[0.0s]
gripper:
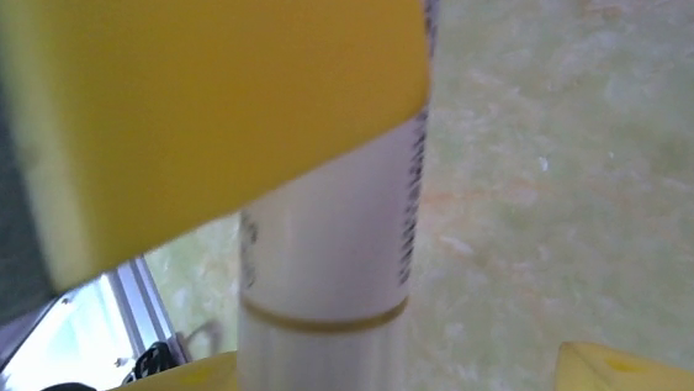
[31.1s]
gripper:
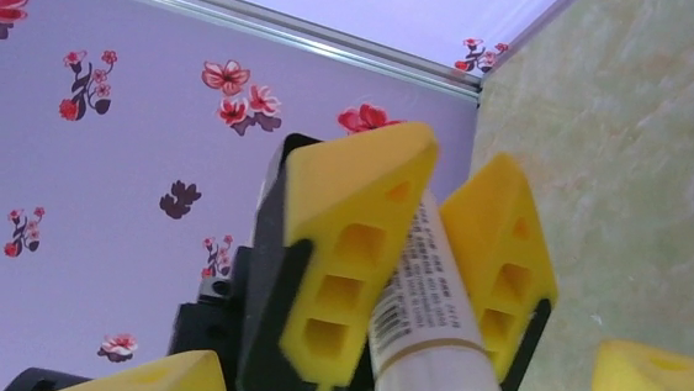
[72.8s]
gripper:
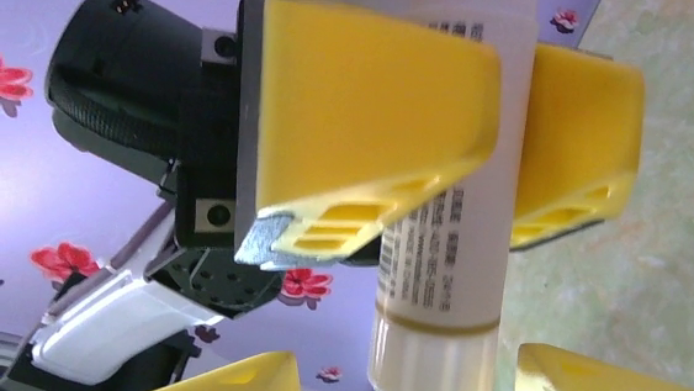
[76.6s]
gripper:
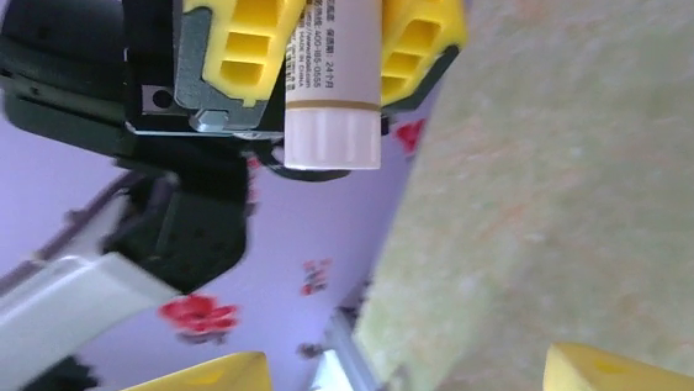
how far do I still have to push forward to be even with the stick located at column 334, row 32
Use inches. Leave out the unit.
1.9
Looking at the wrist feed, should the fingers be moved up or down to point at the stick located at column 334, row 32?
up
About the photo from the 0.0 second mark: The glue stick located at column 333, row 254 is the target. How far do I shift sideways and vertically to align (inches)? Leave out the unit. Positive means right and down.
-0.4, -1.6
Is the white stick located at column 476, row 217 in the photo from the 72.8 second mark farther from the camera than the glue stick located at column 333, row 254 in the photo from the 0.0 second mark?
yes
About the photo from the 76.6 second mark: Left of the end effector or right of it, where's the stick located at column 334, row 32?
left
